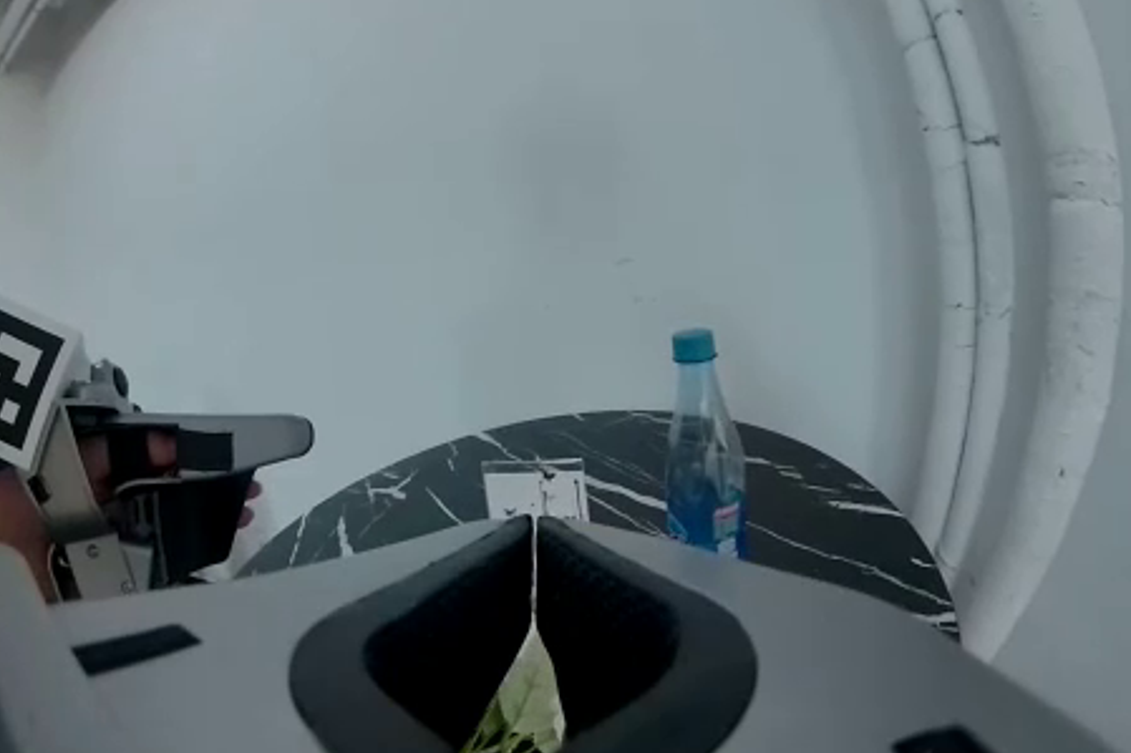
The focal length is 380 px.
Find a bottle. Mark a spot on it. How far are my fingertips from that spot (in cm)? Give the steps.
Where the fingertips would meet: pixel (516, 518), depth ≈ 10.7 cm
Bottle: pixel (699, 449), depth ≈ 26.2 cm
Forward = object depth - fingertip depth = 26.2 - 10.7 = 15.5 cm
Right of the fingertips ≈ 12.4 cm
Down from the fingertips ≈ 2.8 cm
Straight-line distance = √(forward² + right² + down²) = √(15.5² + 12.4² + 2.8²) = 20.0 cm
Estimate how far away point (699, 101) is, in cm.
60.7
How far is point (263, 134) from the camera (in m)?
0.760
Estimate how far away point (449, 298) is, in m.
0.752
